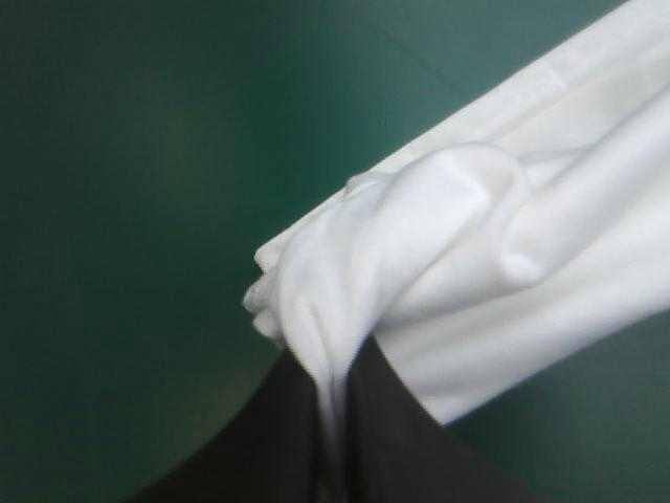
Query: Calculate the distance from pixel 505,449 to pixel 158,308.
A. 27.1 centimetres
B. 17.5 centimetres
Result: B.
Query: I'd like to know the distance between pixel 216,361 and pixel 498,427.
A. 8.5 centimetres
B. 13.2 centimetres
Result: B.
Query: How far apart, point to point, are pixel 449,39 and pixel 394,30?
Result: 2.8 centimetres.
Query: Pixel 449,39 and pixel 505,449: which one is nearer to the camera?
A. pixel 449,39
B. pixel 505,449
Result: B.
